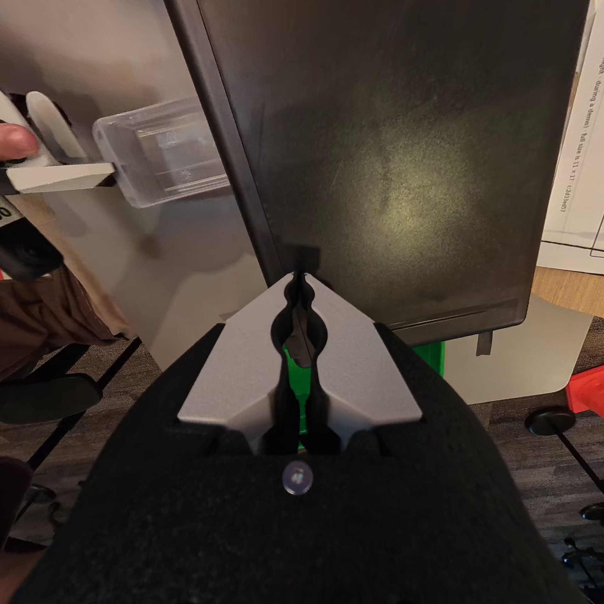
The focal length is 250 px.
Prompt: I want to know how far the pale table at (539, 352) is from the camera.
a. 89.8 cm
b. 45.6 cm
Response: b

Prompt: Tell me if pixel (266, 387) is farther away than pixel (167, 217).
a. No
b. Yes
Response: a

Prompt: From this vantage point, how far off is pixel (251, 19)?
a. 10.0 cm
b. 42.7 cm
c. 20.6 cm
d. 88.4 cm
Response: a

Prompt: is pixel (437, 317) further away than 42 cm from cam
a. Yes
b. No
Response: b

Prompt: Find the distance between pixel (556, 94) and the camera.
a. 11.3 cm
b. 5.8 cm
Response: a

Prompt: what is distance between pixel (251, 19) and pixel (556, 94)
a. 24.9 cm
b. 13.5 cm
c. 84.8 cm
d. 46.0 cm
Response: b

